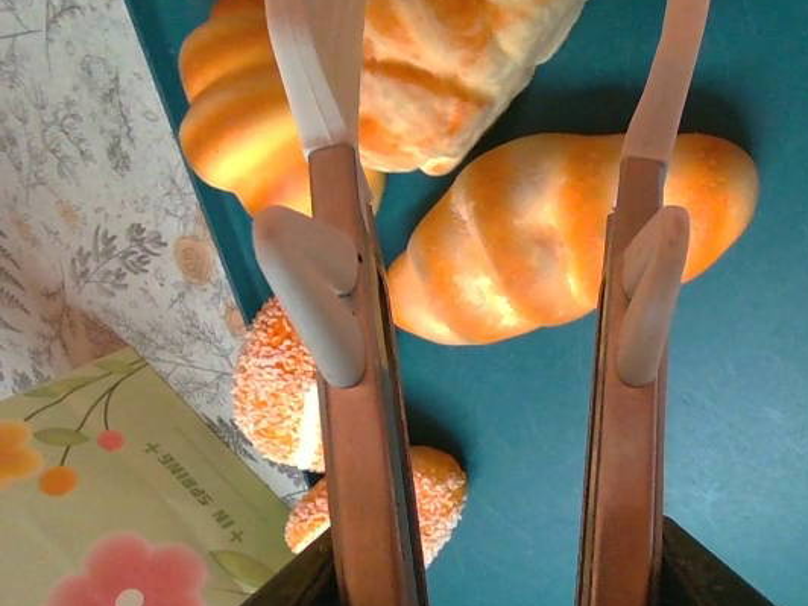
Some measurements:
Advance the TCP 7 inches along its approach direction: would it remain short of the teal tray at pixel (x=787, y=477)? Write 1 for yes and 0 for no. 0
left or right of the gripper, the teal tray at pixel (x=787, y=477)? Tell me briefly. Looks like right.
